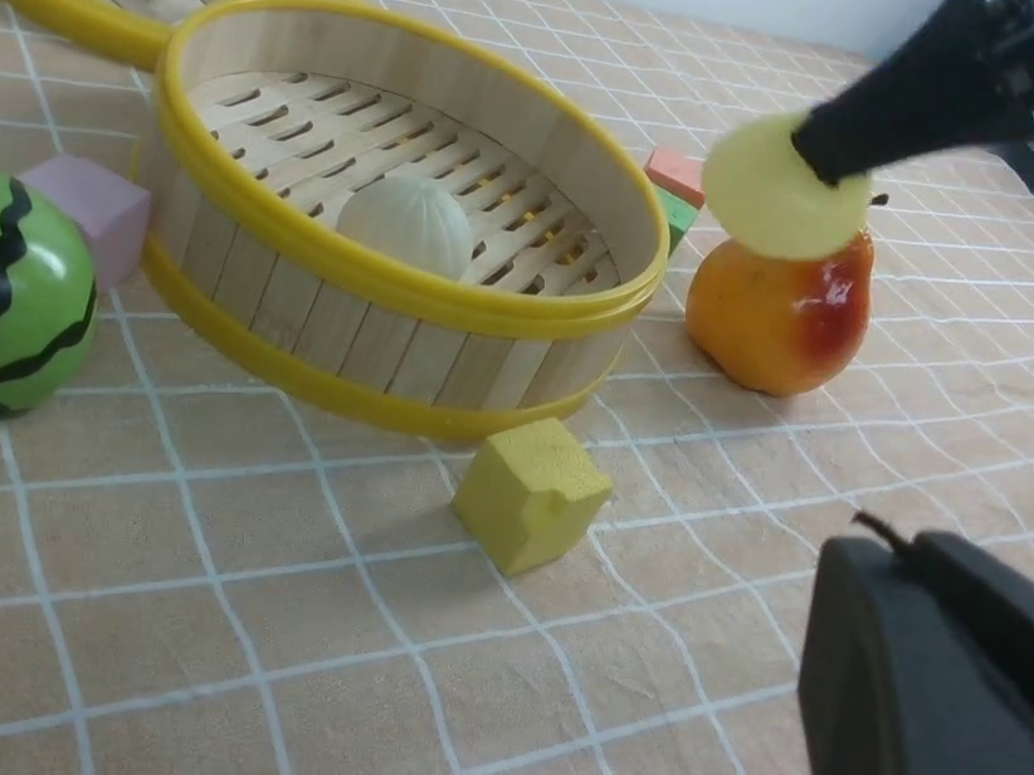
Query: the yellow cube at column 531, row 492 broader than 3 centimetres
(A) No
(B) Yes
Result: B
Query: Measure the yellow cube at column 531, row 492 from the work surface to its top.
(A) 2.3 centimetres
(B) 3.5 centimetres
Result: B
